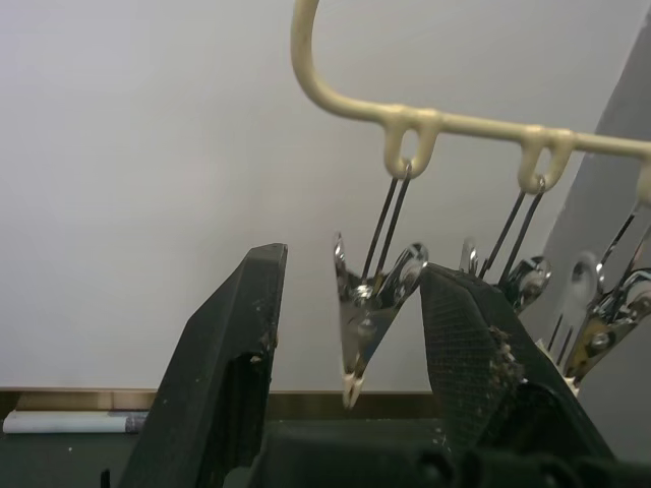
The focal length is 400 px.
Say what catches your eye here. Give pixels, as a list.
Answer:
- clip (368,316)

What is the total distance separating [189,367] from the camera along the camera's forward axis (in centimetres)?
6.2

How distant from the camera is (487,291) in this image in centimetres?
8.2

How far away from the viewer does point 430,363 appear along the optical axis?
9.8 centimetres

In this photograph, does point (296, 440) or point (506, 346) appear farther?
point (506, 346)

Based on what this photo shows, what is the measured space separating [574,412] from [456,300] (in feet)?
0.098

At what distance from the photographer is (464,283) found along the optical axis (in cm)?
8.6

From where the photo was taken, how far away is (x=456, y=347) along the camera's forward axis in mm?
82

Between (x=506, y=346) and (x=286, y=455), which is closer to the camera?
(x=286, y=455)

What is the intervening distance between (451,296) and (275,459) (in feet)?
0.181

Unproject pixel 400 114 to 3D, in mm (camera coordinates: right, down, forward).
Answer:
(38, -67, 208)

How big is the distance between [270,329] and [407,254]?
66 millimetres

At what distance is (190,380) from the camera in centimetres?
6.0

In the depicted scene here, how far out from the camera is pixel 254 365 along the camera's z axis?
0.207ft

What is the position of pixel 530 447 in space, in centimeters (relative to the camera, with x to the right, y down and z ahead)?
(3.3, 3.3, 6.5)

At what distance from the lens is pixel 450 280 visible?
3.57 inches

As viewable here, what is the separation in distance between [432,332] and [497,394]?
33mm
